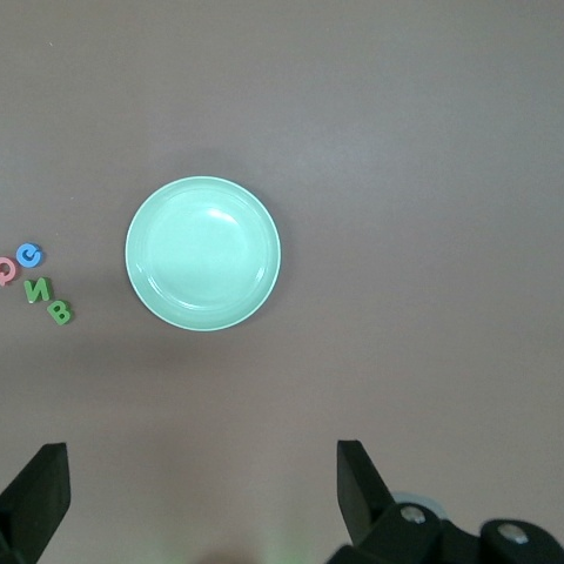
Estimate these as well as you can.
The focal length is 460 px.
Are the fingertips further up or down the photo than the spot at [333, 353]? Down
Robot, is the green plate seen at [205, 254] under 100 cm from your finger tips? Yes
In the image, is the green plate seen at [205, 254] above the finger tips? Yes
